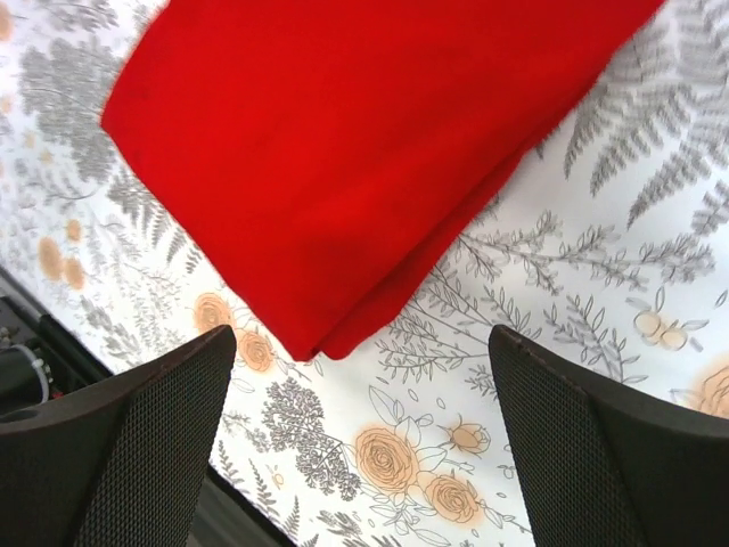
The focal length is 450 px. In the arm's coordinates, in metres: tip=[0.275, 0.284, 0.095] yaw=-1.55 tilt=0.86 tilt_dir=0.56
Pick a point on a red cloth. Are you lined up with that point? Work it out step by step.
Red cloth: pixel (322, 139)
Where the gripper would land if it went straight down: (446, 295)
Offset right in the image ≈ -0.050 m
Offset up in the image ≈ 0.072 m
Image right, in the arm's axes = (cos(yaw), sin(yaw)) = (cos(-1.55), sin(-1.55)) = (0.021, -1.000)
Image up, in the arm's axes = (-sin(yaw), cos(yaw)) = (1.000, 0.021)
Move = offset right × image right + offset up × image up = -0.050 × (0.021, -1.000) + 0.072 × (1.000, 0.021) = (0.071, 0.052) m
Target = tip + move = (0.275, 0.284) + (0.071, 0.052) = (0.346, 0.336) m
Distance to move = √(0.071² + 0.052²) = 0.088 m
Lined up (within 0.02 m)? 0.088 ≥ 0.02, so no
